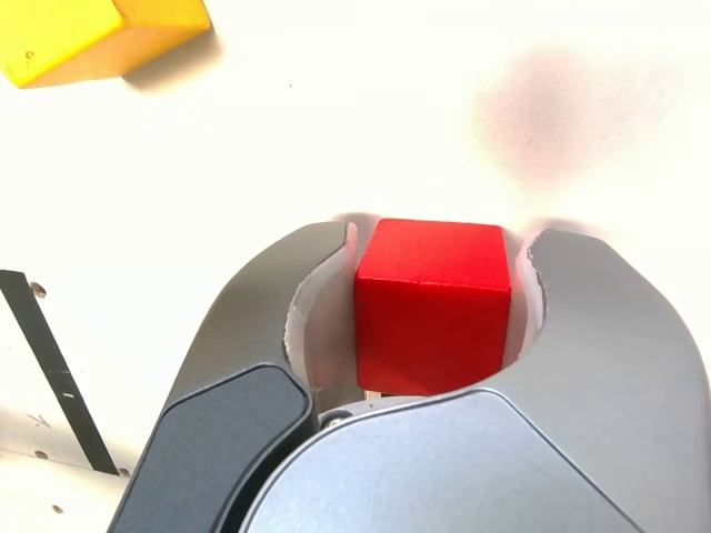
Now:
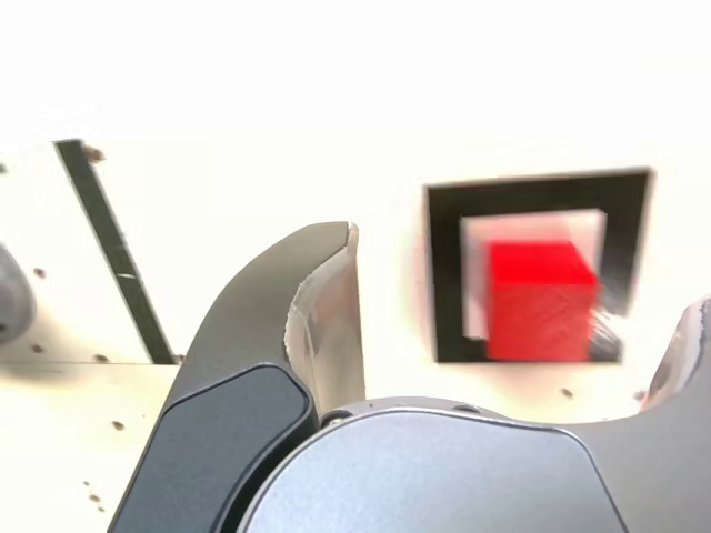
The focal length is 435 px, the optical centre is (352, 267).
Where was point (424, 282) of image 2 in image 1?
hidden
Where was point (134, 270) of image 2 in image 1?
[76, 392]
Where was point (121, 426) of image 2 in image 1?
[61, 511]
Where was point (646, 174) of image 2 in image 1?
hidden
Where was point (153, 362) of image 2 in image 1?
[93, 469]
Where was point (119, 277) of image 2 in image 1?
[61, 395]
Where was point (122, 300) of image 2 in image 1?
[64, 414]
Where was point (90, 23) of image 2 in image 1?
[33, 180]
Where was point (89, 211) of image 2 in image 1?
[31, 336]
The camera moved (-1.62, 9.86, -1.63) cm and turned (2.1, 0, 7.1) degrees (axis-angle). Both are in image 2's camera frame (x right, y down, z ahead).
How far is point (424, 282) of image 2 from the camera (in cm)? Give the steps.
In image 1: hidden, so can't triangulate
Estimated depth ≈ 22.9 cm
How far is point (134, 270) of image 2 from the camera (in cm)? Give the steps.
In image 1: (76, 392)
Lens distortion: small
With the camera's turn undone = (76, 392) rotated by (-2.1, 0, -7.1) degrees = (91, 443)
Shift in y = 443 - 270 = 173 px
Pixels from centre = 443 - 267 = 176 px
Depth = (focal length * move down - pixels from centre * move ahead) / shift = (435 * 9.86 - 176 * (-1.63)) / 173 = (4289.1 - (-286.88)) / 173 = 4575.98 / 173 = 26.5 cm
